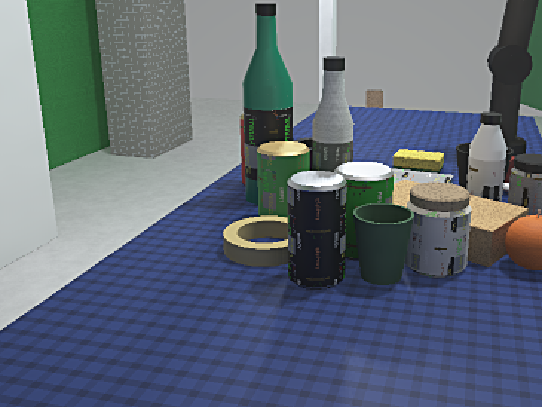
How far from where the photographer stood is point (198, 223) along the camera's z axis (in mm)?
882

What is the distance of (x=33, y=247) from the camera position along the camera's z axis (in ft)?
8.205

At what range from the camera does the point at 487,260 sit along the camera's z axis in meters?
0.714

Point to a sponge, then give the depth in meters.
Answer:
(418, 161), 1.094 meters

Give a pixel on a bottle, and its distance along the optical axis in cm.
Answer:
(265,97), 89.0 cm

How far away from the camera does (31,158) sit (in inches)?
96.02

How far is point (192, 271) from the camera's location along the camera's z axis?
28.93 inches

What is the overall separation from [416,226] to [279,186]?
22.0cm

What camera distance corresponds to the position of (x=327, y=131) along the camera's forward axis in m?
0.840

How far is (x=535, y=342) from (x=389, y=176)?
0.836 ft

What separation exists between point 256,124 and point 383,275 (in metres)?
0.340

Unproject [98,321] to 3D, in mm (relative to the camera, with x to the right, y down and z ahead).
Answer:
(-171, 118, 632)

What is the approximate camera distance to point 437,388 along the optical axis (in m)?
0.504

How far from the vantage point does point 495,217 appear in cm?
74.2

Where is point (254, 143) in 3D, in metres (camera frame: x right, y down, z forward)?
(-0.023, -0.092, 0.919)

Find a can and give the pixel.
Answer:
[276, 173]
